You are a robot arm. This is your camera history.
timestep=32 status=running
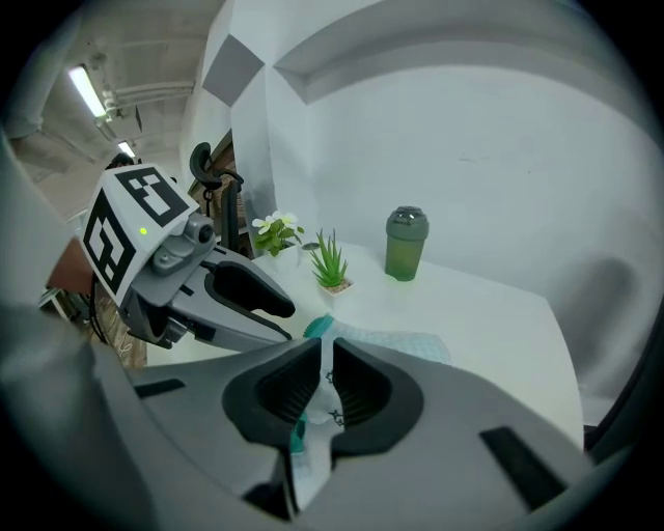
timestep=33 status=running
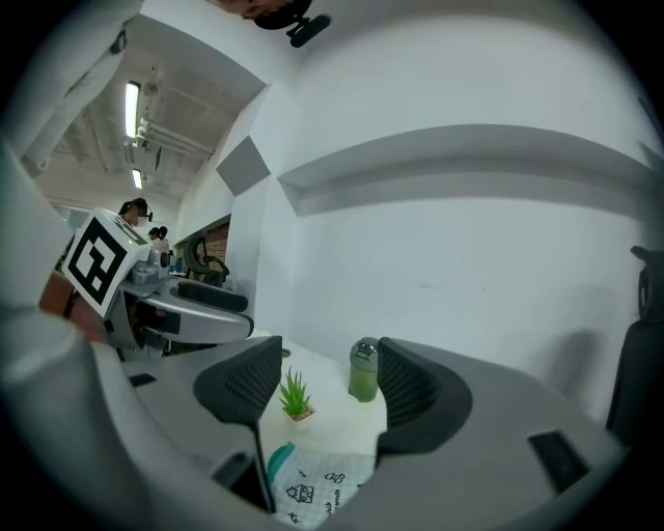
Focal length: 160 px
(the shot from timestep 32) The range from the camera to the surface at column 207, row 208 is 193.3 centimeters.
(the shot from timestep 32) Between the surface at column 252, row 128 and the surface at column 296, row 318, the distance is 75.4 centimeters.
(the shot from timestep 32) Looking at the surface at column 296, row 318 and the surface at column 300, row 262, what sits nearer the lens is the surface at column 296, row 318.
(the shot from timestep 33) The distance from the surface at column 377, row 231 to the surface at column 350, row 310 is 30.7 centimeters.
